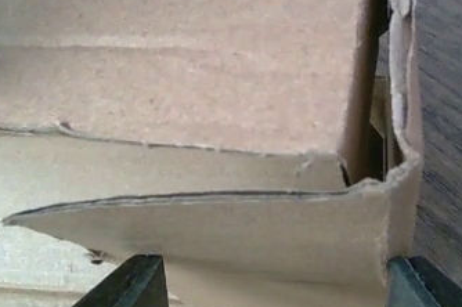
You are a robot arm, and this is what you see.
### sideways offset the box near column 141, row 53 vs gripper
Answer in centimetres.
left by 2.0

